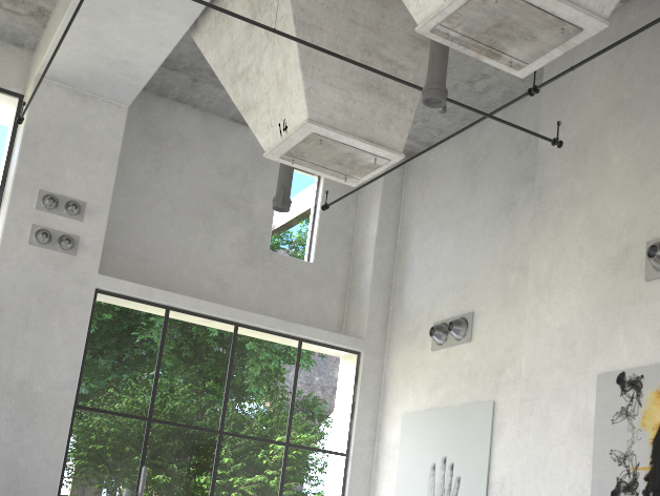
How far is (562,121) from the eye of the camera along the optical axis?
12.3m

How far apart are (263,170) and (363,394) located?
426cm

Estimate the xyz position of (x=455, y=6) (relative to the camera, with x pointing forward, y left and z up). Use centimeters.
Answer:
(775, -103, 195)

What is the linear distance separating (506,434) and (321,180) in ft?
21.3

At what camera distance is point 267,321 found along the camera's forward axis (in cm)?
1473

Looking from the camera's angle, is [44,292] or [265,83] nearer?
[265,83]

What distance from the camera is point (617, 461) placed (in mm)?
9706

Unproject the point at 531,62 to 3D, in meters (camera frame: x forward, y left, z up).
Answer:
(8.36, -1.79, 1.63)

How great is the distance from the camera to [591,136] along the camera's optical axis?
11.7 m

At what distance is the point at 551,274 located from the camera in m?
11.6

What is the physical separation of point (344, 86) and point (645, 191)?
3.62 m

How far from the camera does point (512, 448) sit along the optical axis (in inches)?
474

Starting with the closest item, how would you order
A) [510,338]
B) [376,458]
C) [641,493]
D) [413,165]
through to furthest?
1. [641,493]
2. [510,338]
3. [376,458]
4. [413,165]

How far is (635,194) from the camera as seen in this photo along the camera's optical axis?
10670 mm

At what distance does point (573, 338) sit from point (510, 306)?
6.76 ft

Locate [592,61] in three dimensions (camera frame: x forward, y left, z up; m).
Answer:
(12.08, -3.37, 2.37)

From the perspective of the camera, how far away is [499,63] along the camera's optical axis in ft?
27.8

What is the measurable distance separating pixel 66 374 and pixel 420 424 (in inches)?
210

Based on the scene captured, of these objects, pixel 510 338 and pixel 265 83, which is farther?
pixel 510 338

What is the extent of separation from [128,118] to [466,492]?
8017mm

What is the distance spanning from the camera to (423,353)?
1461 cm

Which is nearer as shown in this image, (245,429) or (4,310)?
(4,310)

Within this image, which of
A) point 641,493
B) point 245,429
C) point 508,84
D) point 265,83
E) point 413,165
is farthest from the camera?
point 245,429
